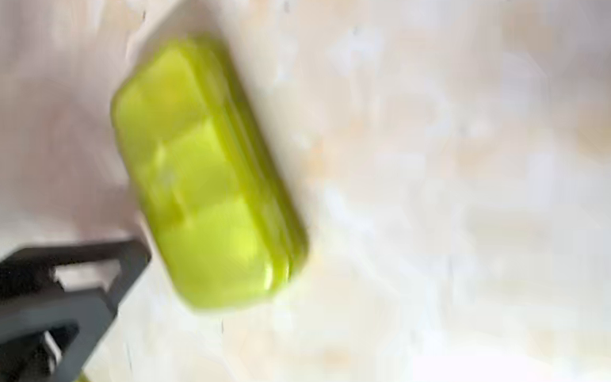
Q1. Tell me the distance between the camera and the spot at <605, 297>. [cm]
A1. 14.6

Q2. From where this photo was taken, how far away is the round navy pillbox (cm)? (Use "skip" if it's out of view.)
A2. skip

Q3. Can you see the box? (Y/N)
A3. Y.

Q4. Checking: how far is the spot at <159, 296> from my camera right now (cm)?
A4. 28.6

